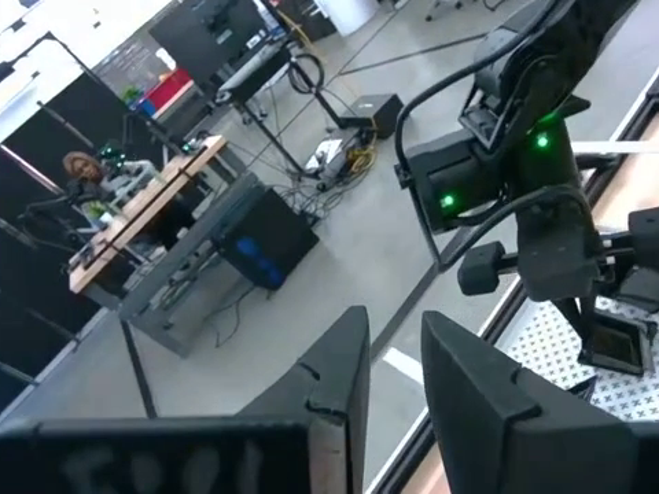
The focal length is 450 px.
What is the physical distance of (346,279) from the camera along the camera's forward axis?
8.332 ft

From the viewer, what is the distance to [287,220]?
2.896 metres

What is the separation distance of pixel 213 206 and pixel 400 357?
8.591 feet

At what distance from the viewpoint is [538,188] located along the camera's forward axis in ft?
1.104

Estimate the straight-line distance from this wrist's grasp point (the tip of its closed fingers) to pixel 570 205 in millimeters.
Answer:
285

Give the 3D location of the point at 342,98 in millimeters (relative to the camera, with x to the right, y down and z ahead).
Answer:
(136, -1482, 4428)

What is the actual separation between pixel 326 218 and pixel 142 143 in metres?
1.408

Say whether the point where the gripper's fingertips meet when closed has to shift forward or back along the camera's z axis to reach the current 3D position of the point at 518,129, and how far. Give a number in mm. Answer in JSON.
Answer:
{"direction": "forward", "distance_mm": 197}

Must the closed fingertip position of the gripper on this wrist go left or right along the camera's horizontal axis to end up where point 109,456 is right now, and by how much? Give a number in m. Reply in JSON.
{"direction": "left", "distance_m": 0.035}

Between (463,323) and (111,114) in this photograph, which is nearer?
(463,323)

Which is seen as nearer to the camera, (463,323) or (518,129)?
(518,129)

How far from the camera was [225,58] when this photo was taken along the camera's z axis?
2.889 metres

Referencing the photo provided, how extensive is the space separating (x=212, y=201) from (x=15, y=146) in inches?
78.53

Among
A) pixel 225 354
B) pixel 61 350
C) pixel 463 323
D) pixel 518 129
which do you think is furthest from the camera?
pixel 61 350

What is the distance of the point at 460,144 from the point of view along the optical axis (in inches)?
13.31

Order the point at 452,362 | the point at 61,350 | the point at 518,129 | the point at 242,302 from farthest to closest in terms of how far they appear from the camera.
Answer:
the point at 61,350 → the point at 242,302 → the point at 518,129 → the point at 452,362

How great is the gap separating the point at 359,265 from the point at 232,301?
3.922 ft

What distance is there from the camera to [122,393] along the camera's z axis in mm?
3421

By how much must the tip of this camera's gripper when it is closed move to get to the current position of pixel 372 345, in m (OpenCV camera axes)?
(0.184, 0.431, 1.925)

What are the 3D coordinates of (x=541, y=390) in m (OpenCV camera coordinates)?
(0.032, 0.022, 0.064)

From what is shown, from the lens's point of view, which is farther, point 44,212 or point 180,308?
point 44,212

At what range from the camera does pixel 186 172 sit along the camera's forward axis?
114.11 inches

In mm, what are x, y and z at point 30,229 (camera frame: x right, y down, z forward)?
(-2560, -147, 3949)

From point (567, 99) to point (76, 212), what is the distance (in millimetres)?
3837

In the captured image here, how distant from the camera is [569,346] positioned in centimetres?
48.5

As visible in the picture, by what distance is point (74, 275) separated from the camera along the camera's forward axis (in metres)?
2.838

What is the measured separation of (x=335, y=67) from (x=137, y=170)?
2783mm
